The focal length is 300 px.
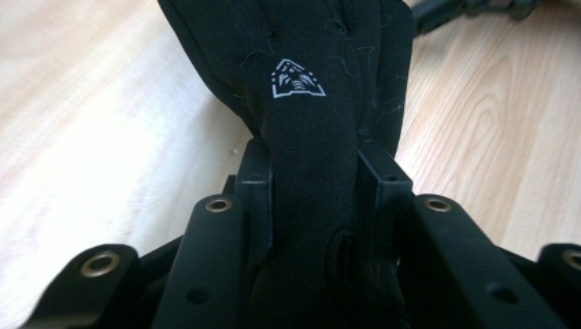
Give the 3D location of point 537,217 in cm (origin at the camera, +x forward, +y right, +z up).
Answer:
(17.6, 14.7, -3.1)

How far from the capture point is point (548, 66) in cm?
21.7

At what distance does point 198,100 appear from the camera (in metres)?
0.162

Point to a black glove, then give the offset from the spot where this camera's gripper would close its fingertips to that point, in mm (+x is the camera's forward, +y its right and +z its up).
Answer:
(322, 88), offset (-14, 5, 19)

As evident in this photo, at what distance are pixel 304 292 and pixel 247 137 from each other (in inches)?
3.87

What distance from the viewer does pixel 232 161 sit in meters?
0.155

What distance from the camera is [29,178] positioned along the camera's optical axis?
13.7cm

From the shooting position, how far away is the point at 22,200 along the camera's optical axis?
0.439ft

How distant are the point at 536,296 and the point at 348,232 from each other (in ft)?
0.139

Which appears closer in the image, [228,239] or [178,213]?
[228,239]

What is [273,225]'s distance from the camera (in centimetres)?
8.7

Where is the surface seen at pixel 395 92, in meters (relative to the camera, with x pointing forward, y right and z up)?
(0.121, 0.043, 0.029)

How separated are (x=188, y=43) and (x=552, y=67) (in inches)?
10.07

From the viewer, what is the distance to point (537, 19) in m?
0.230

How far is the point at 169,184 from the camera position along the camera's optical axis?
0.480ft

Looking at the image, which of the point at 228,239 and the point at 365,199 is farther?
the point at 365,199

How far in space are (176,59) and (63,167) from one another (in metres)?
0.079
